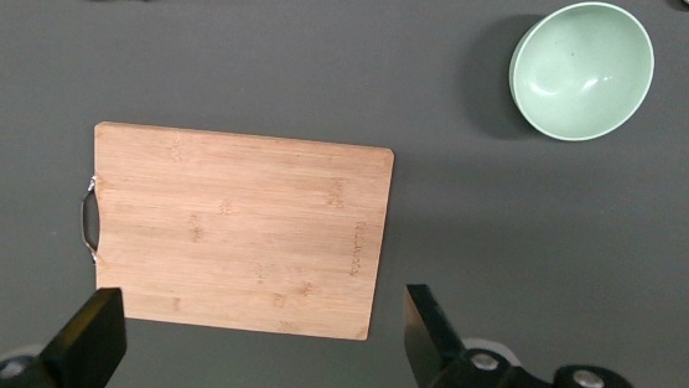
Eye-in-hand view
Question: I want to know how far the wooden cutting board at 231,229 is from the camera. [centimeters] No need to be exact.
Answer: 56 centimeters or so.

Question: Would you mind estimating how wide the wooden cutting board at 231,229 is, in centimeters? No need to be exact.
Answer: Looks like 33 centimeters.

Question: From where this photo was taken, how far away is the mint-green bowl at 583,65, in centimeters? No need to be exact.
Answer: About 50 centimeters from the camera.

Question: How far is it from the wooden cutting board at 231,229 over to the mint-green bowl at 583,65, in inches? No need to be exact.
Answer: Around 17 inches, point to point.

